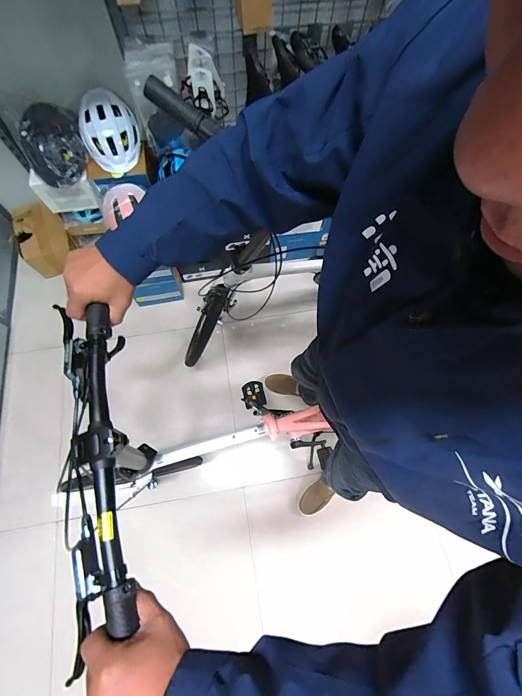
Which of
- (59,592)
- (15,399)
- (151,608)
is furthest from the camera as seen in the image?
(15,399)

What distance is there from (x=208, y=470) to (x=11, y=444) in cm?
87.5

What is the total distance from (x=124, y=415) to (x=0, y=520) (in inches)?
24.20

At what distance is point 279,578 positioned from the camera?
3.700 feet

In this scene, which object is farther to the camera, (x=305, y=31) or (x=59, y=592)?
(x=59, y=592)

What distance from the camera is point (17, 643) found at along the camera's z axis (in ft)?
3.755

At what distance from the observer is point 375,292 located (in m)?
0.275

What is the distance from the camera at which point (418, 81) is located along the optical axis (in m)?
0.210

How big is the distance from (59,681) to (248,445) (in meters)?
1.039

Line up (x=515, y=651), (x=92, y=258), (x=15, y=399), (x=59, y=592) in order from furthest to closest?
(x=15, y=399) → (x=59, y=592) → (x=92, y=258) → (x=515, y=651)

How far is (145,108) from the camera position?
98.5 cm

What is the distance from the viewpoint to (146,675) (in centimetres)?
29.0

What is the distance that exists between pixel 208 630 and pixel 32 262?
1.710 meters

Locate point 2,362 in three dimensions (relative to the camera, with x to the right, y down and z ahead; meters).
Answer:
(-1.214, 0.067, 1.435)

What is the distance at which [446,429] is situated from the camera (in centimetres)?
23.4

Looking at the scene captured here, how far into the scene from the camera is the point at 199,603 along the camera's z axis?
43.40 inches

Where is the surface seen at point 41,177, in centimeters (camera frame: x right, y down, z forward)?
(-82.7, -64.3, 115.2)

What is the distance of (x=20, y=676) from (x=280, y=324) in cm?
168.2

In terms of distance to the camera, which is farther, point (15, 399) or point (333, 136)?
point (15, 399)

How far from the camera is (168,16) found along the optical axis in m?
0.871

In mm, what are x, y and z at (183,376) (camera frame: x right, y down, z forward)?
(-364, 133, 1432)

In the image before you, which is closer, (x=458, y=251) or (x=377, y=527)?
(x=458, y=251)

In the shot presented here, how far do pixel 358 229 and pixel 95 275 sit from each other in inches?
14.06
